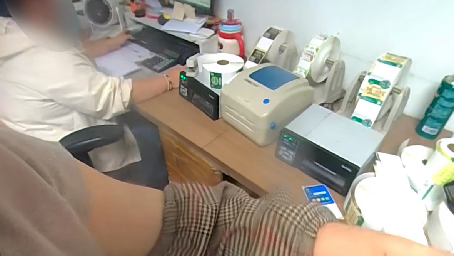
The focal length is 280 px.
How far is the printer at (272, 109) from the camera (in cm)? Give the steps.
Opposite edges: (234, 128), (292, 72)
Physical span: about 24.5 cm
Apparent span = sqrt((292 - 234)^2 + (128 - 72)^2) = 81 px
Distance = focal length * physical span / apparent span = 280 * 24.5 / 81 = 84.7 cm
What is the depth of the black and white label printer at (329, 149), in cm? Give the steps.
Opposite edges: (289, 123), (365, 167)
Physical span: about 24.6 cm
Apparent span = sqrt((365 - 289)^2 + (167 - 123)^2) = 88 px
Distance = focal length * physical span / apparent span = 280 * 24.6 / 88 = 78.3 cm
